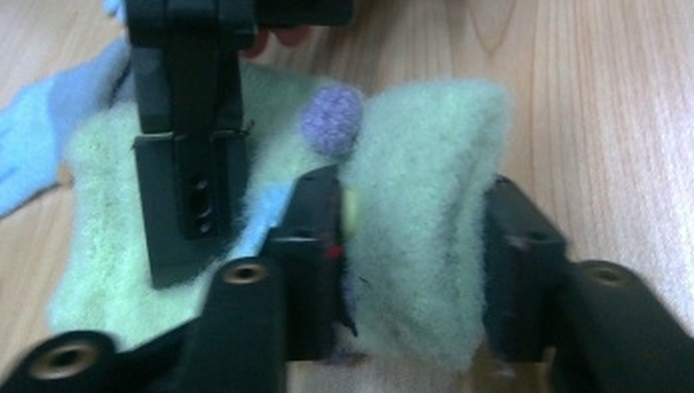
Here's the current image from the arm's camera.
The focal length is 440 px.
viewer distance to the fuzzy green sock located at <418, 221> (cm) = 8.0
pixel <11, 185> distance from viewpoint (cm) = 22.3
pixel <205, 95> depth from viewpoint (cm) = 9.0
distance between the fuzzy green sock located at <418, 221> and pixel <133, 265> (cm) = 7.0
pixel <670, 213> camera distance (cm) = 9.3
